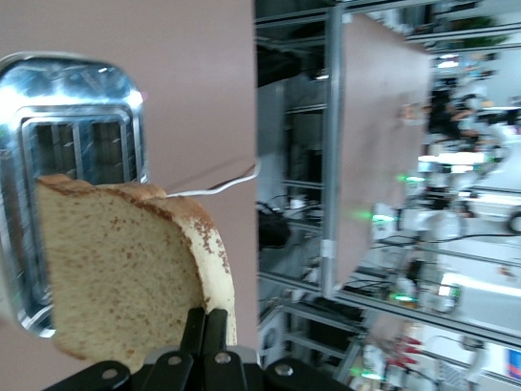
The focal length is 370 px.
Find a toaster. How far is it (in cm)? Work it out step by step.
Position in the image: (22, 116)
Opposite edges: (35, 53), (35, 333)
Span in pixels = 333 - 53 = 280 px
Actual span: about 22.9 cm
Distance = focal length * actual span / span in pixels = 370 * 22.9 / 280 = 30.3 cm
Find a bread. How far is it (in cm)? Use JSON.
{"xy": [135, 254], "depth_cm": 17.0}
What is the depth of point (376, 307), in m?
1.631
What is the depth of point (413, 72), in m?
2.462
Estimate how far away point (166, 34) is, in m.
0.635
